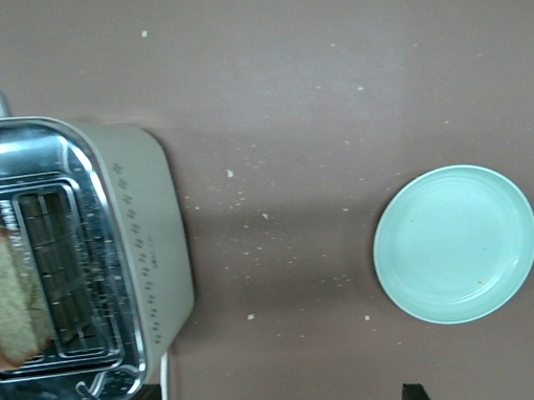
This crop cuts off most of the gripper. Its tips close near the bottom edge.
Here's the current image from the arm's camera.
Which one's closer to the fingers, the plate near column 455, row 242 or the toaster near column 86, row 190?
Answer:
toaster
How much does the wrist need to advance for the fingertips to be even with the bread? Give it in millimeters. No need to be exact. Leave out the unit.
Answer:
135
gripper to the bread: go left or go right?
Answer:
left
